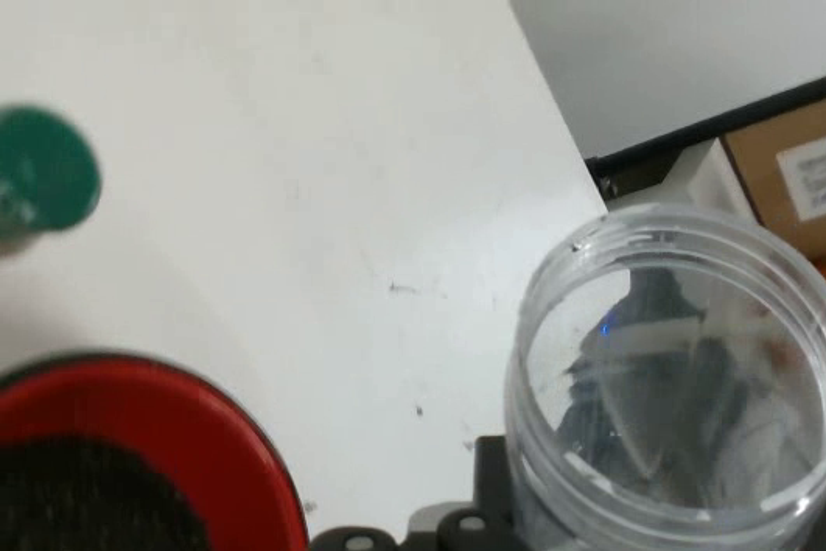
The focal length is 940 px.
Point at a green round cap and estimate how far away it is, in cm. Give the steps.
Pixel: (44, 171)
Edge pixels: (51, 111), (51, 231)
Span in the image = 231 − 111 = 120 px
True span ≈ 3.4 cm
Depth = focal length × true span / span in the image = 940 × 3.4 / 120 = 26.6 cm
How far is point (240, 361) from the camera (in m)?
0.434
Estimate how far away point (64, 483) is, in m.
0.330
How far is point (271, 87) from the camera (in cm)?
47.9
